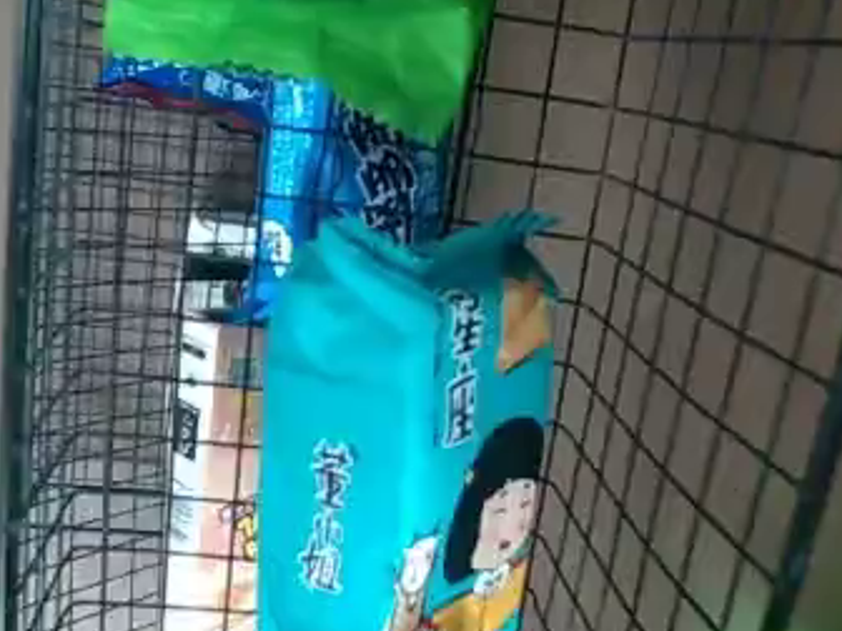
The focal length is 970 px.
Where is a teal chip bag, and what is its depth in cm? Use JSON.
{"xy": [407, 354], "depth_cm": 14.0}
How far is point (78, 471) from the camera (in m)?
0.552
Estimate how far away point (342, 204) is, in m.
0.333
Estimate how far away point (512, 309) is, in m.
0.159
